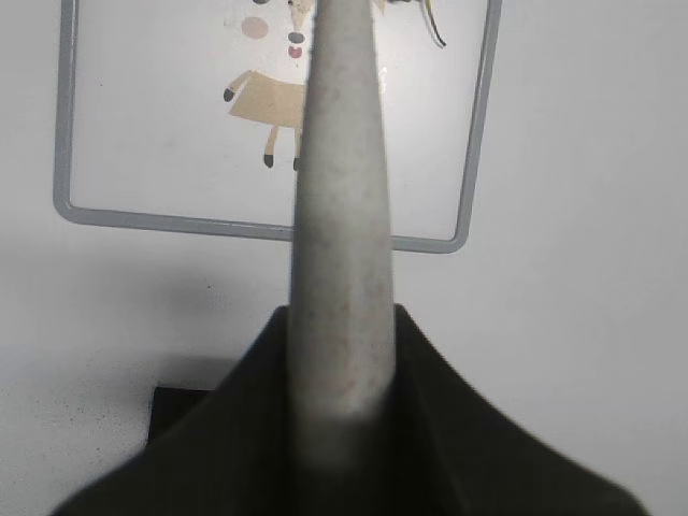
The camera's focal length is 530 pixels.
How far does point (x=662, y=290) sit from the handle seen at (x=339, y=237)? ~318mm.
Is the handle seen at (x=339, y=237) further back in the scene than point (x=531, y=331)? Nope.
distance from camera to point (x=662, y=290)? ~335mm.
